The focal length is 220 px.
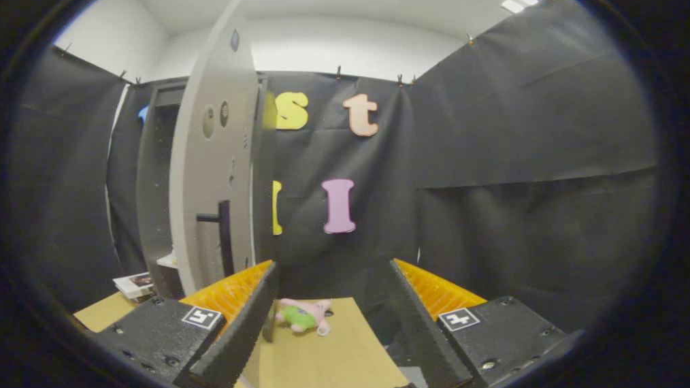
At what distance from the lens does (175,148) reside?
0.16 meters

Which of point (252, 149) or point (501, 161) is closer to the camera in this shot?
point (252, 149)

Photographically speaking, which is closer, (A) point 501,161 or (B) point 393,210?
(A) point 501,161

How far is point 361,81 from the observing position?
1.10 m

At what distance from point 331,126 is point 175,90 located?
771 mm

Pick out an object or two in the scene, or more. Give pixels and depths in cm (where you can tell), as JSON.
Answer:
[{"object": "small booklet", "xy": [134, 284]}, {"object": "wooden tabletop", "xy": [324, 365]}, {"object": "grey shoe cabinet", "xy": [156, 188], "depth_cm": 51.3}, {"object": "dark handle", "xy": [226, 231]}]

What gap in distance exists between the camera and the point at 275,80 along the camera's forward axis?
1045 millimetres

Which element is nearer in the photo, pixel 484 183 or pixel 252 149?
pixel 252 149

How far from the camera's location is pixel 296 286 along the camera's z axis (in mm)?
1083

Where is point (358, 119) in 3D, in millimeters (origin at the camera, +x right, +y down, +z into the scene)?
(77, -442, 1099)

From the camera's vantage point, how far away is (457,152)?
81.9 centimetres

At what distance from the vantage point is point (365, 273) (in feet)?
3.75

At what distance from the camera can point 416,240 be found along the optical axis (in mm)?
1144

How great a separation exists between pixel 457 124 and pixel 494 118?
7.93 inches

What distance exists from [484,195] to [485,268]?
332 mm

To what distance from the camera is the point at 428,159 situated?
1.01 m

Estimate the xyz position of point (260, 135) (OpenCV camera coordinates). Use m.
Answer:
(-0.212, -0.167, 0.514)

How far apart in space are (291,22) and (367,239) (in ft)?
6.45
